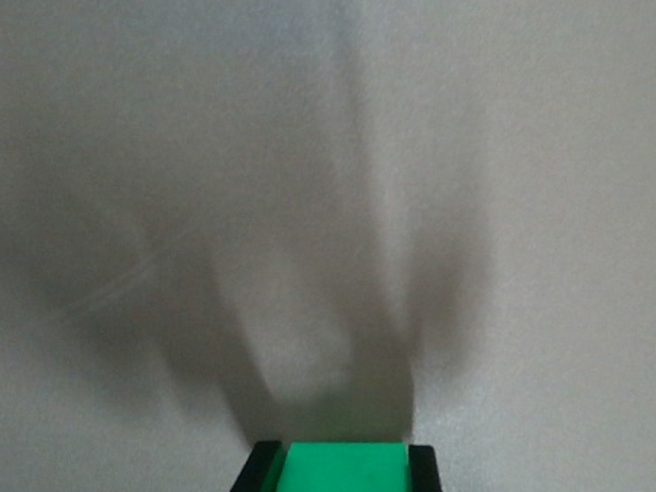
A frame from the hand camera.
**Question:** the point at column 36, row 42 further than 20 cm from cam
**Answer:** Nope

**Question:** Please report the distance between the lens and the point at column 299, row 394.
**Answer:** About 16.0 cm

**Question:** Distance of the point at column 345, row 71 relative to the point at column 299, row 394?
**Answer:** About 8.8 cm

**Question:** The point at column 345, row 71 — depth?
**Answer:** About 14.4 cm

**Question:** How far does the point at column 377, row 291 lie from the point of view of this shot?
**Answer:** About 15.4 cm

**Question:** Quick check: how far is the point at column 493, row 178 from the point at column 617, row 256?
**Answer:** About 4.2 cm

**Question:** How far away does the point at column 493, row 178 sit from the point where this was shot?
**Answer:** About 14.7 cm

